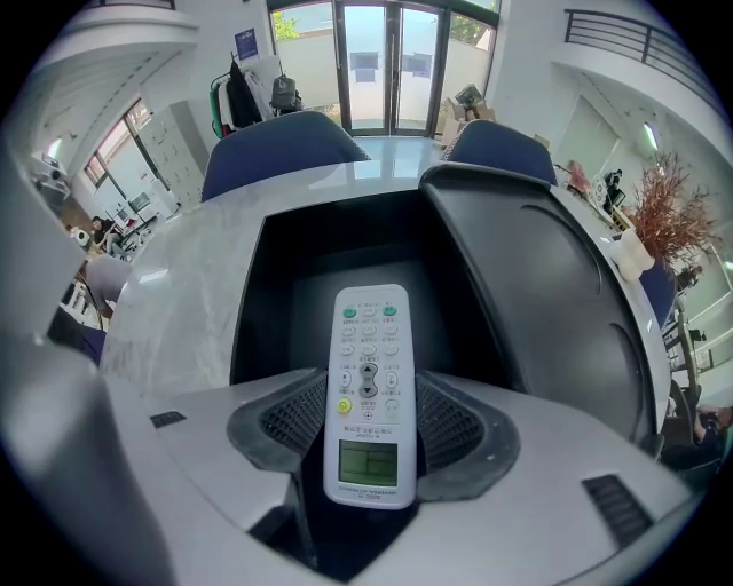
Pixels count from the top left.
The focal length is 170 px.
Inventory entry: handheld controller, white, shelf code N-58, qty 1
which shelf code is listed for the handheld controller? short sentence The shelf code is N-58.
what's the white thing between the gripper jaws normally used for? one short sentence It's a remote control, used to operate an appliance from a distance.
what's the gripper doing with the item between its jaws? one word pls Holding
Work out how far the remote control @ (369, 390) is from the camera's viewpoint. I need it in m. 0.096 meters
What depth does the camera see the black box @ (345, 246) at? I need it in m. 0.148 meters
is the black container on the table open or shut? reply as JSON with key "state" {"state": "open"}
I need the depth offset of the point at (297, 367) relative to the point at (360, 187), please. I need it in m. -0.121 meters
